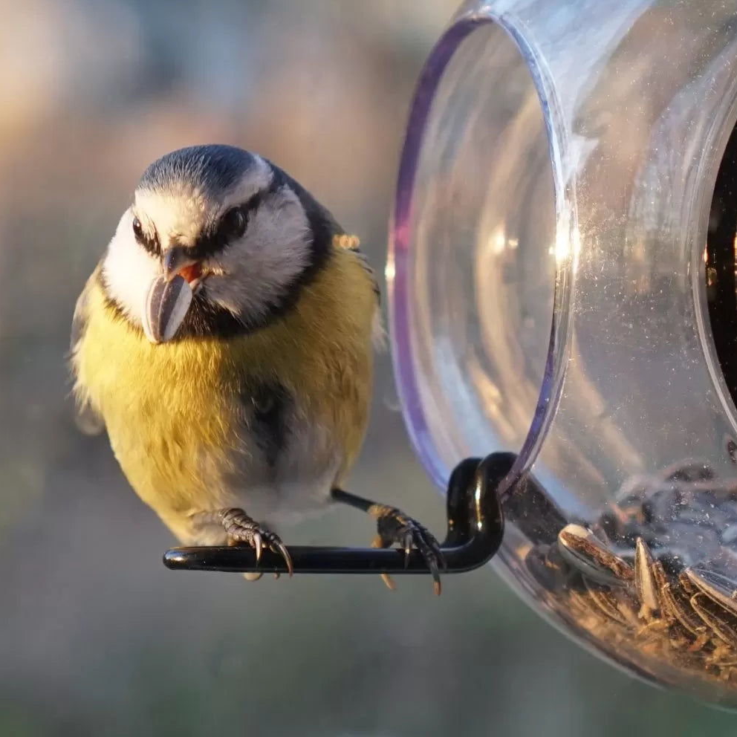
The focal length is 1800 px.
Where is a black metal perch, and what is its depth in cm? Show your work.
Position in the image: (455, 546)
Opposite edges: (169, 567), (501, 511)
Apparent span = √((501 − 169)² + (567 − 511)²) = 337 px
Actual span ≈ 5.7 cm
Depth = focal length × actual span / apparent span = 1800 × 5.7 / 337 = 30.4 cm
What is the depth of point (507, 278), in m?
0.360
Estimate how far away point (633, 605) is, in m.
0.291
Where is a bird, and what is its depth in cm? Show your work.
Position in the image: (233, 355)
Opposite edges: (180, 148), (290, 573)
Apparent span = √((290 − 180)² + (573 − 148)²) = 439 px
Actual span ≈ 7.8 cm
Depth = focal length × actual span / apparent span = 1800 × 7.8 / 439 = 32.0 cm
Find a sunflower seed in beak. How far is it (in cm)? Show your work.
Position in the image: (166, 308)
Opposite edges: (153, 343), (178, 275)
Apparent span = √((178 − 153)² + (343 − 275)²) = 72 px
Actual span ≈ 1.2 cm
Depth = focal length × actual span / apparent span = 1800 × 1.2 / 72 = 30.0 cm
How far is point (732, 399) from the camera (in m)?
0.264
